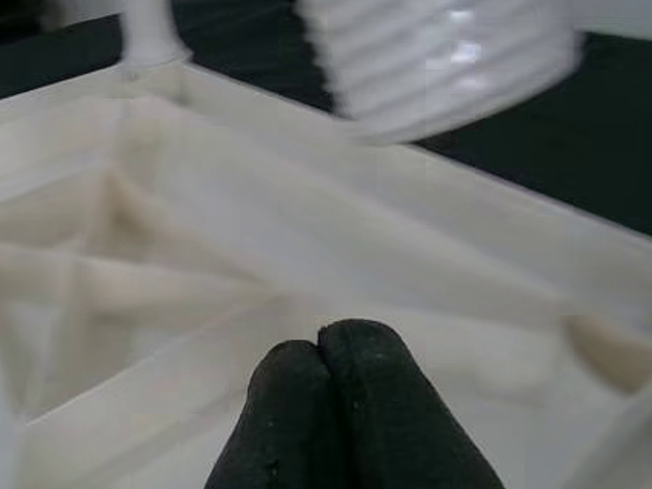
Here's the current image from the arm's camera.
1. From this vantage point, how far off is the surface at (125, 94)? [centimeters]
37.4 cm.
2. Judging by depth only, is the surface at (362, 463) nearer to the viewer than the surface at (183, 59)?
Yes.
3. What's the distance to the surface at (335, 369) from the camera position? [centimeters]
8.1 cm.
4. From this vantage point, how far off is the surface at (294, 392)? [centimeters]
7.3 cm.
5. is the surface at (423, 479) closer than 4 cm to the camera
No.
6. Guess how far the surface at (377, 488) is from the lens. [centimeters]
6.1 cm.
